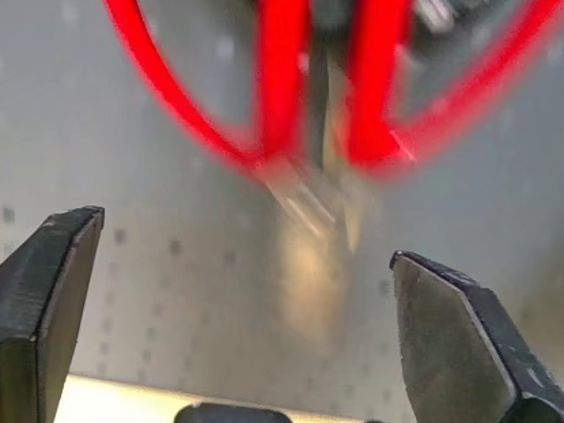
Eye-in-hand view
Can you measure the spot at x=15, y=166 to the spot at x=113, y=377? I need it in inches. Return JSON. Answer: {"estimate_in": 6.2}
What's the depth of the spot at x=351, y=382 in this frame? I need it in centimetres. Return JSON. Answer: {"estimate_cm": 31.0}
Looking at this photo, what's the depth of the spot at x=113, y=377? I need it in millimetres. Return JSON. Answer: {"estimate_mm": 297}
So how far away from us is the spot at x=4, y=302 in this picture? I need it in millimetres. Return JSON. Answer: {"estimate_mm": 82}
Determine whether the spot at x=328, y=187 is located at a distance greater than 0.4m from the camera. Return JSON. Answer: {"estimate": false}
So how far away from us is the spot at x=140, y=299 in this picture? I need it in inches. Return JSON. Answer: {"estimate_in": 9.7}
